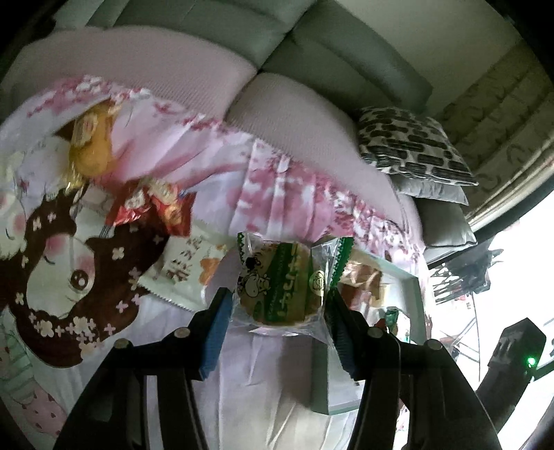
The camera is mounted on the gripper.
point (x=240, y=345) depth (from camera) (inches): 7.3
red packet (x, y): (x=152, y=208)
pixel of the teal-rimmed tray: (x=414, y=294)
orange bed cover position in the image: No orange bed cover in view
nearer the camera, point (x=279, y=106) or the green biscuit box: Not in this picture
point (x=258, y=224) depth (inches): 10.2
